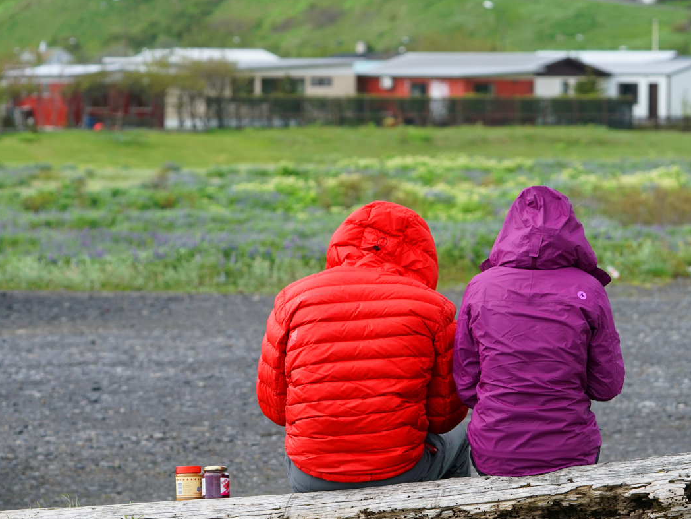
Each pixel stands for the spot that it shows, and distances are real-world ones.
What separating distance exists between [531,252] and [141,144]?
53.6 m

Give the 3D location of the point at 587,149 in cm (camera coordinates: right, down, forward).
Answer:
(1073, -489, 5785)

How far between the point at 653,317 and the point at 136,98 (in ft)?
218

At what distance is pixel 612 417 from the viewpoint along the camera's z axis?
9.04 meters

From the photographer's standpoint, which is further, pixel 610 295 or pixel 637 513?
pixel 610 295

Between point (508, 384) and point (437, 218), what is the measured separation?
19.7 meters

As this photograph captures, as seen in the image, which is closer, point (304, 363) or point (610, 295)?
point (304, 363)

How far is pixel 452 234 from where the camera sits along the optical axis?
19149 millimetres

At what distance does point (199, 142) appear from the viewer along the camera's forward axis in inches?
2346

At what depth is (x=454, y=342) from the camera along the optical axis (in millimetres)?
4808

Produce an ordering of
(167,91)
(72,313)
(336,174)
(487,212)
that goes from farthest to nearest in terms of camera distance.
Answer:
(167,91) → (336,174) → (487,212) → (72,313)

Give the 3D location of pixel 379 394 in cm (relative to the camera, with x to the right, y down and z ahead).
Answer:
(12, 48, 470)

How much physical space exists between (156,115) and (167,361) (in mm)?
65176

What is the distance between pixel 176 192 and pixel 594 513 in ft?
88.0

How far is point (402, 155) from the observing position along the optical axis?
180 ft

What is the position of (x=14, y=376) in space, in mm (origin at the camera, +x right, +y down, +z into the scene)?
(-2693, 962, 11090)

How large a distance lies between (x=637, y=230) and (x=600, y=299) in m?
16.6

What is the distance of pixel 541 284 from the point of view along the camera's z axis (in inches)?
182

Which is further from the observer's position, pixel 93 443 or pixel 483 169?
pixel 483 169

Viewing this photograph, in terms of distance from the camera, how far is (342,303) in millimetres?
4657

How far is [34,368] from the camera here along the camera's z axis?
11444 millimetres

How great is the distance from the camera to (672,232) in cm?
2066

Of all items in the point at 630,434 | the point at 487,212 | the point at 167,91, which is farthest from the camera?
the point at 167,91
